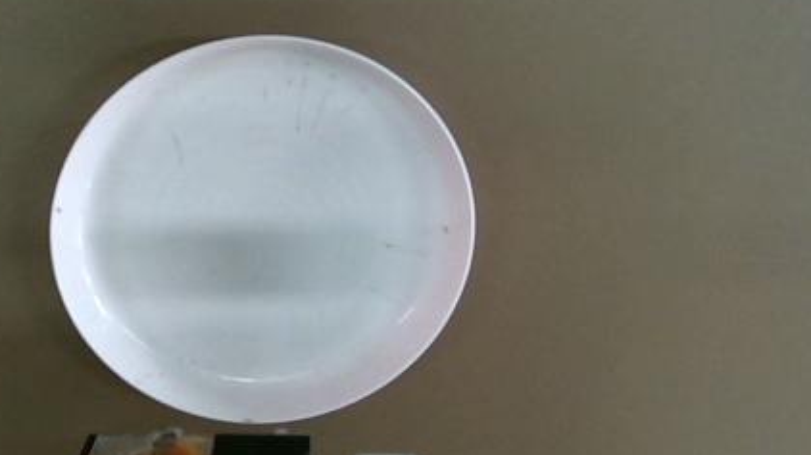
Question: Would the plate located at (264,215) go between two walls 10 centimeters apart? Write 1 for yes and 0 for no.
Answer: 0

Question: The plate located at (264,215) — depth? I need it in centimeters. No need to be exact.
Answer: Its depth is about 34 centimeters.

